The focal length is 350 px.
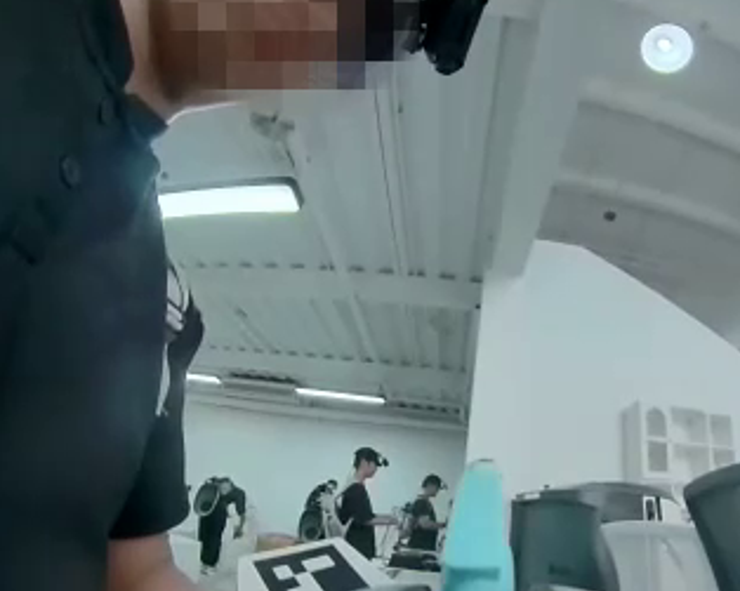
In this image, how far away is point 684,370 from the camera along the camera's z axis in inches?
90.67

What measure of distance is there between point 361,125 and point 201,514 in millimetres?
4876

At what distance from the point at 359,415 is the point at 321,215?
3.363 meters

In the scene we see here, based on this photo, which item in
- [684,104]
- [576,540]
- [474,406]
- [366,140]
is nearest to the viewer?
[576,540]

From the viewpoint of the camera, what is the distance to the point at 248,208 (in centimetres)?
208.6

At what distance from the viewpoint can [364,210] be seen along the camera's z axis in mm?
2428

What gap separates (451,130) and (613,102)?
355.1 cm

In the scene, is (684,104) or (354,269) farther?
(684,104)

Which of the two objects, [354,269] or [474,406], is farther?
[354,269]

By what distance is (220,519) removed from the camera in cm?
428.2

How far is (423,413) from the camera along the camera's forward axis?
483.7cm

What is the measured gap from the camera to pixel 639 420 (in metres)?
2.043

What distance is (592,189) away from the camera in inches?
187.03

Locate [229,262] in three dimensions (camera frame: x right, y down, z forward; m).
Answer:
(-1.206, -0.313, 3.262)

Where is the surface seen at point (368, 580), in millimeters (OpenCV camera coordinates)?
(-10, 151, 156)

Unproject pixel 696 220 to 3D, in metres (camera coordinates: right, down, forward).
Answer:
(4.691, -1.543, 4.145)

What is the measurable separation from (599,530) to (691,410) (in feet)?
6.673

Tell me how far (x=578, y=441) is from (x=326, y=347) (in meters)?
3.007

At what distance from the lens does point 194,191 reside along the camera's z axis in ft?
6.648

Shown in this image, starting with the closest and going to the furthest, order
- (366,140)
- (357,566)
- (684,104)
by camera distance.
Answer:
(357,566)
(366,140)
(684,104)

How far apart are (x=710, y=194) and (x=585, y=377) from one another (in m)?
4.226

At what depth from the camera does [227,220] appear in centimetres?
281.1

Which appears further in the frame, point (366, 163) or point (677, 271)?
point (677, 271)
